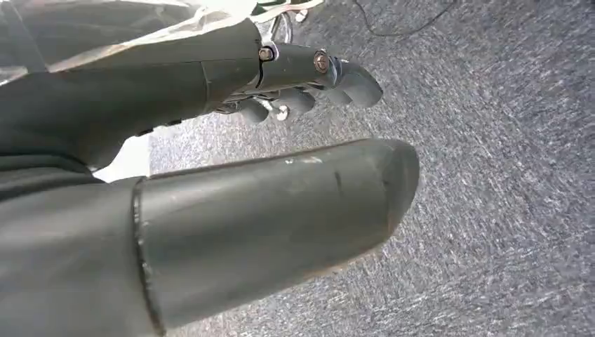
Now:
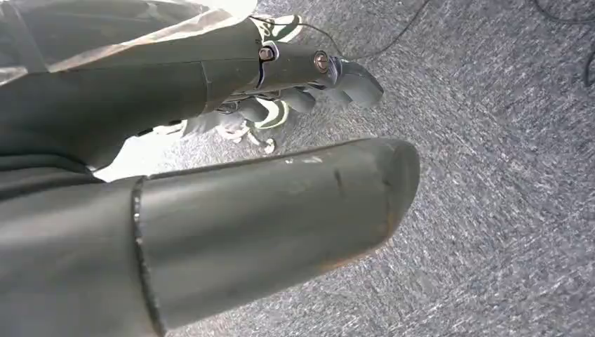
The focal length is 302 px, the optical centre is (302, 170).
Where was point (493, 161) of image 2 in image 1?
[507, 168]
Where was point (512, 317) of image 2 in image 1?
[493, 321]
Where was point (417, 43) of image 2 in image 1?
[453, 29]
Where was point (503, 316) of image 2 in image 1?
[484, 318]
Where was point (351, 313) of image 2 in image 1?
[338, 289]
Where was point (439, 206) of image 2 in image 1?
[443, 203]
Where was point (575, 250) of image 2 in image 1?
[570, 270]
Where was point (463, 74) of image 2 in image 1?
[495, 70]
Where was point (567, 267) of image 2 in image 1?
[558, 284]
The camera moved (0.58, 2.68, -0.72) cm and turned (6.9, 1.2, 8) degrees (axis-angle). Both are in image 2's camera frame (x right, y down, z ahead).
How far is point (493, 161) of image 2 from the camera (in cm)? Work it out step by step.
In image 1: (507, 168)
Lens distortion: small
Corrected for the turn = (507, 168) rotated by (-6.9, -1.2, -8) degrees = (498, 176)
Disparity in y = 176 − 161 = 15 px
Pixels from centre = 176 − 170 = 6 px
Depth = (focal length × move down − pixels from centre × move ahead) / disparity = (302 × 2.68 − 6 × (-0.72)) / 15 = (809.36 − (-4.32)) / 15 = 813.68 / 15 = 54.2 cm
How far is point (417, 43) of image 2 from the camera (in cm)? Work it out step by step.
In image 1: (453, 29)
Lens distortion: small
Corrected for the turn = (453, 29) rotated by (-6.9, -1.2, -8) degrees = (421, 54)
Disparity in y = 54 − 43 = 11 px
Pixels from centre = 54 − 170 = -116 px
Depth = (focal length × move down − pixels from centre × move ahead) / disparity = (302 × 2.68 − (-116) × (-0.72)) / 11 = (809.36 − 83.52) / 11 = 725.84 / 11 = 66.0 cm
